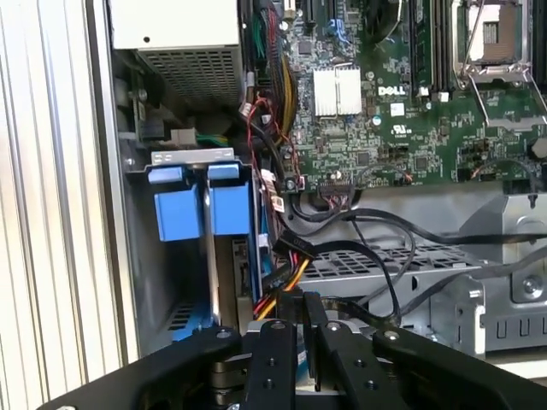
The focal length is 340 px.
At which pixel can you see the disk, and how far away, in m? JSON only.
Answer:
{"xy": [192, 213], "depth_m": 0.184}

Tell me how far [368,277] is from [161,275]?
15.3 centimetres

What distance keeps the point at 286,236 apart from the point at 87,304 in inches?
10.40

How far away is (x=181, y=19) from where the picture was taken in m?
0.166

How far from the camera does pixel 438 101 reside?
32.5 cm

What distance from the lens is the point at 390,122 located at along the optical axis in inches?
12.78

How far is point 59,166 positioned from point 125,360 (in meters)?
0.233

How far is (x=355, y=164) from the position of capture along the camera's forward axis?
32.6cm

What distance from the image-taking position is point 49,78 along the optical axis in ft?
1.049

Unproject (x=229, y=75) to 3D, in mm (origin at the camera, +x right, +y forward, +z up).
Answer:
(-29, 218, 86)

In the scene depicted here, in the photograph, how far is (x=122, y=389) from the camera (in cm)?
8.3

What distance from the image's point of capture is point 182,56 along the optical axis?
17.9 cm

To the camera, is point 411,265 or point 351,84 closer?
point 411,265

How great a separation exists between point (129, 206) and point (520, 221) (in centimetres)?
27.6

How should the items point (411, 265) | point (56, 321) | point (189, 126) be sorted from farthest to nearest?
point (56, 321) > point (189, 126) > point (411, 265)

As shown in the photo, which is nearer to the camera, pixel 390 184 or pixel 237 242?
pixel 237 242

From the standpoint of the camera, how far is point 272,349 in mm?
100

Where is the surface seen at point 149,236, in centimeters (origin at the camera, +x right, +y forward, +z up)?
(-7.9, 21.5, -1.7)
